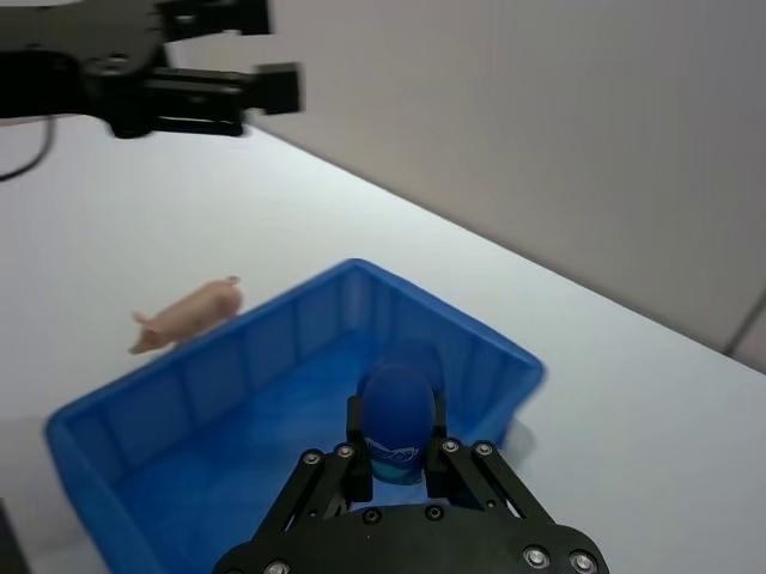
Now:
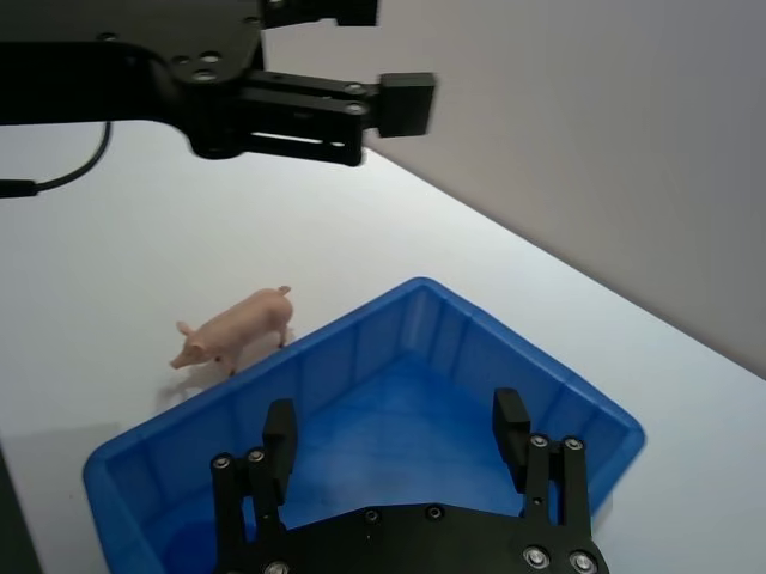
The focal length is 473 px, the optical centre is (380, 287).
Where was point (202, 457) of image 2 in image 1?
[157, 423]
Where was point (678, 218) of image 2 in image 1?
[589, 194]
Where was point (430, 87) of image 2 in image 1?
[292, 73]
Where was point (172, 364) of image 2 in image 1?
[131, 350]
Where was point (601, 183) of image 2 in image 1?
[522, 170]
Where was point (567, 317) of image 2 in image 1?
[501, 292]
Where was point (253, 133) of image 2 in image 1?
[159, 117]
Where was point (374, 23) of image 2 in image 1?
[269, 30]
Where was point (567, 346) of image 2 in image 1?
[500, 316]
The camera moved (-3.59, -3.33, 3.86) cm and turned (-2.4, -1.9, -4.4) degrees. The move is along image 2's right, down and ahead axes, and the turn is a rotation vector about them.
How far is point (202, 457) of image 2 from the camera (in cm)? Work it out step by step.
In image 1: (157, 423)
Lens distortion: small
Without the rotation = (157, 423) rotated by (2.4, 1.9, 4.4) degrees = (169, 384)
Shift in y = 384 - 457 = -73 px
Pixels from centre = 384 - 287 = 97 px
Depth = (focal length * move down - pixels from centre * move ahead) / shift = (473 * (-3.33) - 97 * 3.86) / (-73) = (-1575.09 - 374.42) / (-73) = -1949.51 / (-73) = 26.7 cm
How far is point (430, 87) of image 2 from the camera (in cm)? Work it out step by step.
In image 1: (292, 73)
Lens distortion: small
Without the rotation = (292, 73) rotated by (2.4, 1.9, 4.4) degrees = (324, 44)
Shift in x = 324 - 430 = -106 px
Pixels from centre = 324 - 380 = -56 px
Depth = (focal length * move right - pixels from centre * move ahead) / shift = (473 * (-3.59) - (-56) * 3.86) / (-106) = (-1698.07 - (-216.16)) / (-106) = -1481.91 / (-106) = 14.0 cm
